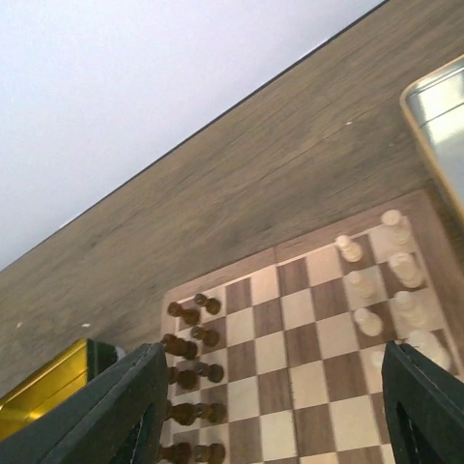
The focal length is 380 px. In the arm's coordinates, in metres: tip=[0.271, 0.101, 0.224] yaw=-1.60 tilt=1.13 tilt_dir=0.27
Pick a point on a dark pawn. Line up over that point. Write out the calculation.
Dark pawn: pixel (210, 304)
Spot straight below the gripper: (447, 444)
Gap right in the picture ~ -0.174 m
Gap up in the picture ~ 0.120 m
Picture right, in the arm's axes = (cos(yaw), sin(yaw)) = (cos(-1.60), sin(-1.60)) = (-0.029, -1.000)
Picture up, in the arm's axes = (-sin(yaw), cos(yaw)) = (1.000, -0.029)
Move = gap right * picture right + gap up * picture up = -0.174 * (-0.029, -1.000) + 0.120 * (1.000, -0.029) = (0.125, 0.171) m
New position = tip + move = (0.271, 0.101) + (0.125, 0.171) = (0.396, 0.272) m
Length of the move = sqrt(0.125**2 + 0.171**2) = 0.212 m
Lined up to begin with (within 0.02 m)? 0.212 >= 0.02, so no
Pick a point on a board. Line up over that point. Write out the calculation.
Board: pixel (299, 391)
Spot straight below the gripper: (447, 444)
Gap right in the picture ~ -0.091 m
Gap up in the picture ~ 0.036 m
Picture right, in the arm's axes = (cos(yaw), sin(yaw)) = (cos(-1.60), sin(-1.60)) = (-0.029, -1.000)
Picture up, in the arm's axes = (-sin(yaw), cos(yaw)) = (1.000, -0.029)
Move = gap right * picture right + gap up * picture up = -0.091 * (-0.029, -1.000) + 0.036 * (1.000, -0.029) = (0.039, 0.090) m
New position = tip + move = (0.271, 0.101) + (0.039, 0.090) = (0.310, 0.191) m
Length of the move = sqrt(0.039**2 + 0.090**2) = 0.098 m
Lined up to begin with (within 0.02 m)? 0.098 >= 0.02, so no
